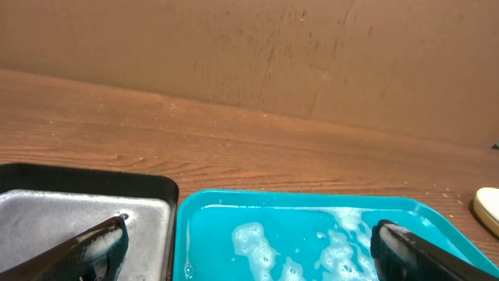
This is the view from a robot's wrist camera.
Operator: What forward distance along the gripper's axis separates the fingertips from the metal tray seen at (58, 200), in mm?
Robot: 143 millimeters
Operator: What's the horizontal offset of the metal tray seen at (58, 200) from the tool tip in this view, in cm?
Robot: 20.6 centimeters left
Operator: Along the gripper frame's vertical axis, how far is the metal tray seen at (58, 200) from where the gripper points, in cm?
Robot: 10.4 centimeters down
